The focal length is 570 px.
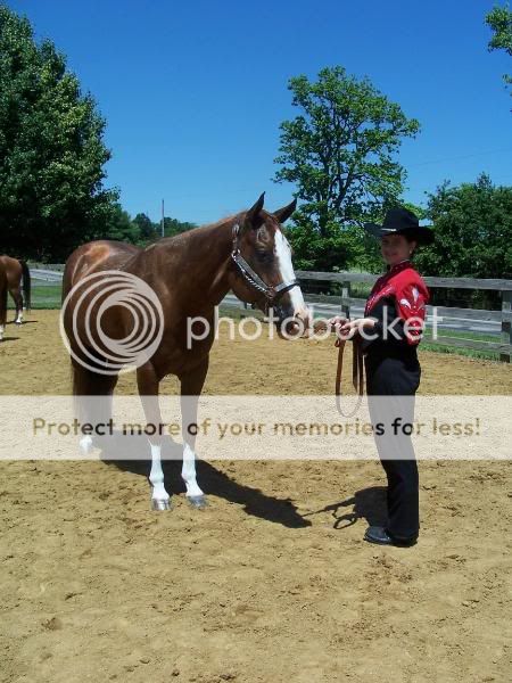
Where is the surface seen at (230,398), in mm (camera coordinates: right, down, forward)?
(-309, 693, 6922)

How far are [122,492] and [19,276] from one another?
10.6 metres

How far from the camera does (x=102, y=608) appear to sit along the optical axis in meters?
2.74

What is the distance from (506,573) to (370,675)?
122 cm

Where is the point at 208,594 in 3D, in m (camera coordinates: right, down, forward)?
(-0.23, 1.26, 2.86)

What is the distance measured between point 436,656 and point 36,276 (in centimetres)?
2572

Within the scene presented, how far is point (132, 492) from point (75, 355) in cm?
171

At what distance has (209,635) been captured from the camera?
2.51 meters

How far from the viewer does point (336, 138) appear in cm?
3741

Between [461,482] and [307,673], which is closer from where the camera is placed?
[307,673]

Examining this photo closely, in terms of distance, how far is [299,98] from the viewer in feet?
123

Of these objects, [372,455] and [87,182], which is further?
[87,182]

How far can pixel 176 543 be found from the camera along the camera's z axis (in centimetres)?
346

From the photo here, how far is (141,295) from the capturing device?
413 cm

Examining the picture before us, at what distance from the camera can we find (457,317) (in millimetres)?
10008

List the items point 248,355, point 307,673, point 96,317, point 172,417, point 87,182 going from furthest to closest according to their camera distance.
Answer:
point 87,182, point 248,355, point 172,417, point 96,317, point 307,673

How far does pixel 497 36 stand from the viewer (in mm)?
21641

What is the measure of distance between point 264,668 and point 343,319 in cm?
195

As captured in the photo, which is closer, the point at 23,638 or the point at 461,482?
the point at 23,638

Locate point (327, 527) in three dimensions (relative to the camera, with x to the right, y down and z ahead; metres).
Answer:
(0.46, 1.19, 3.68)

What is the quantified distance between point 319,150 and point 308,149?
26.6 inches

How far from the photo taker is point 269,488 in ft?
14.4

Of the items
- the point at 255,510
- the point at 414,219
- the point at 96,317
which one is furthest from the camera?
the point at 96,317
